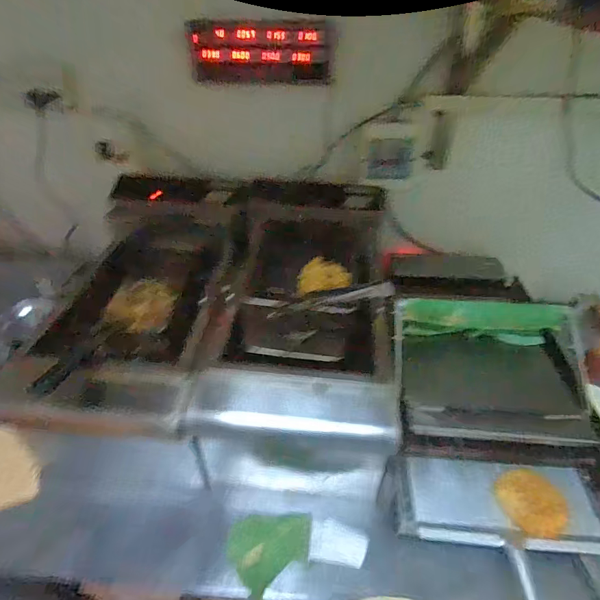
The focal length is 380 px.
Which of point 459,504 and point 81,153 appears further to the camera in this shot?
point 81,153

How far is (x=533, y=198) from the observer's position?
105.6 centimetres

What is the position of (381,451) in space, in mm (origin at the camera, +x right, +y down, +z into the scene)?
(150, 280, 703)

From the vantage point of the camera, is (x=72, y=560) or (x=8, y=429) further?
(x=72, y=560)

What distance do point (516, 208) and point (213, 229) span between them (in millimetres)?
856

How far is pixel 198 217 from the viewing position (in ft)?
3.11

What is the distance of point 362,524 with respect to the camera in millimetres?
684

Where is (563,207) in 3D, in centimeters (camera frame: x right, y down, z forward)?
(70.0, -24.5, 101.3)

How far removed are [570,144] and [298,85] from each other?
27.20 inches

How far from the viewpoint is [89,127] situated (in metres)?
0.96

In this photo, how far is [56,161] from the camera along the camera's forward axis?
100.1 centimetres

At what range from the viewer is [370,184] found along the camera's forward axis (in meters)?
0.95

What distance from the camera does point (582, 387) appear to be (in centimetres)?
74.7

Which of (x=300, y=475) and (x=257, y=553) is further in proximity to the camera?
(x=300, y=475)

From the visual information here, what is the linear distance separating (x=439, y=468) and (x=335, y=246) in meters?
0.57

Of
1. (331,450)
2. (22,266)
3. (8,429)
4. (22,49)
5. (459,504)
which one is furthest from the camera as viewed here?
(22,266)

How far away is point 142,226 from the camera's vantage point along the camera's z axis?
927 mm

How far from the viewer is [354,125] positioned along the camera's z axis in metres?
0.88

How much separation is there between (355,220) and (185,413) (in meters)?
0.64

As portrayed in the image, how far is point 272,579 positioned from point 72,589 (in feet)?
2.65

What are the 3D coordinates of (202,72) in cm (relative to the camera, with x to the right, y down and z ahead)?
(-21.3, -49.7, 83.2)

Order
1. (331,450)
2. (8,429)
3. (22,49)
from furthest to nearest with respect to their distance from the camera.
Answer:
(22,49) → (8,429) → (331,450)

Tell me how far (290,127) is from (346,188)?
199 mm
